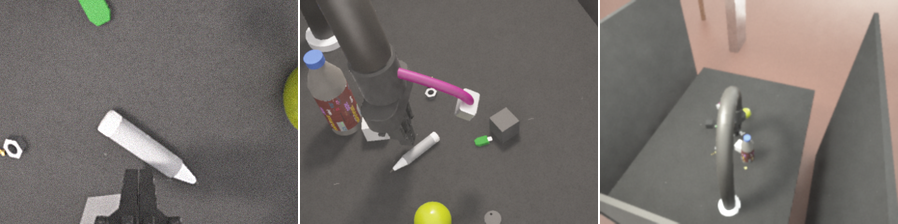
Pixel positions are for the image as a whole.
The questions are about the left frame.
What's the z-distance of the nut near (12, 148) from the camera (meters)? Around 0.163 meters
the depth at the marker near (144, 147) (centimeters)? Around 14.8 centimeters
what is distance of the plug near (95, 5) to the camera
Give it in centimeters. Around 11.7 centimeters
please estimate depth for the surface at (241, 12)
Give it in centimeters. Around 12.5 centimeters
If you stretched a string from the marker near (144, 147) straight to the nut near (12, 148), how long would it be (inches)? Around 5.1 inches
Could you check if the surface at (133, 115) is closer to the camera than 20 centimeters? Yes
